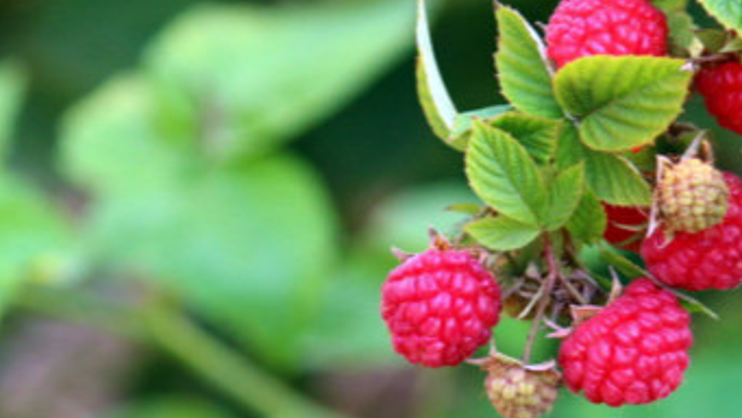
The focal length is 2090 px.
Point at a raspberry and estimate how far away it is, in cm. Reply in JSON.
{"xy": [710, 249], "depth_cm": 32.1}
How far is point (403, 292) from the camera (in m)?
0.328
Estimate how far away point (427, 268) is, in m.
0.326
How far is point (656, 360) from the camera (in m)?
0.322
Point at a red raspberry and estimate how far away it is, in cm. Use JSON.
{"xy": [629, 349], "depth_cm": 31.9}
